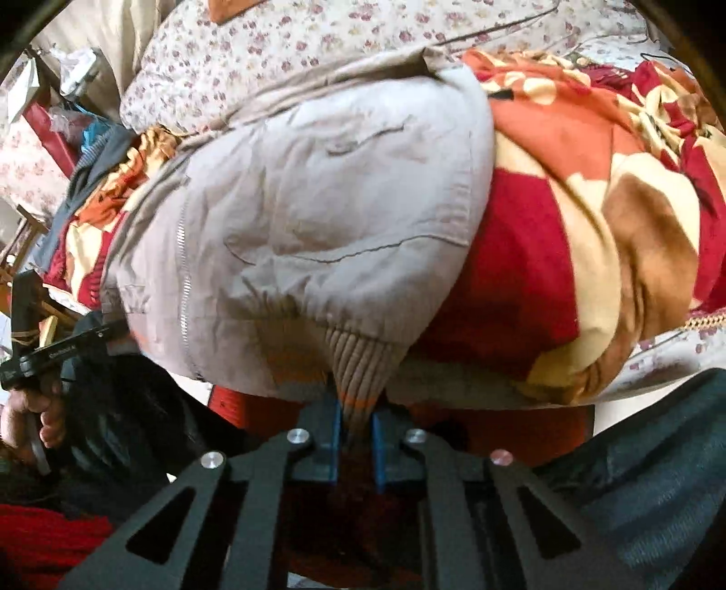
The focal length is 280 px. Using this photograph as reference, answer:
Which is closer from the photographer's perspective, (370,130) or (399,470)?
(399,470)

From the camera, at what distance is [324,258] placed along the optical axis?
0.435 feet

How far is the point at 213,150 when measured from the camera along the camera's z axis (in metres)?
0.278

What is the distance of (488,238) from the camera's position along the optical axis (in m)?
0.118

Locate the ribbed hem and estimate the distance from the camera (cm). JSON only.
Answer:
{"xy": [360, 363], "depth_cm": 10.3}

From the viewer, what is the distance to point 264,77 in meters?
0.443

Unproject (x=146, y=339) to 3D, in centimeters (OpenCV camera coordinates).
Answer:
(-18.7, 2.6, 20.3)

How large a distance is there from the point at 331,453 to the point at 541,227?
0.449 ft

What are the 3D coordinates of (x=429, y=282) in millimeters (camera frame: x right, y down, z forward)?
(30, -11, 105)

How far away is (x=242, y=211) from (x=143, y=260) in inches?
5.61

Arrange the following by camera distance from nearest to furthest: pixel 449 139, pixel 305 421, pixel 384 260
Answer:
pixel 305 421, pixel 384 260, pixel 449 139

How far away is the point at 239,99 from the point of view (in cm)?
48.7

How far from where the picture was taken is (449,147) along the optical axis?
130 millimetres

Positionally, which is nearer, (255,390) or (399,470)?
(399,470)

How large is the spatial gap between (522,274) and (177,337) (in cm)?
22.2

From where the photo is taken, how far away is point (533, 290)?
0.111 m

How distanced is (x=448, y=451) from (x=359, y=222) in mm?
109

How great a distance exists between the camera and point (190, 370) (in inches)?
6.93
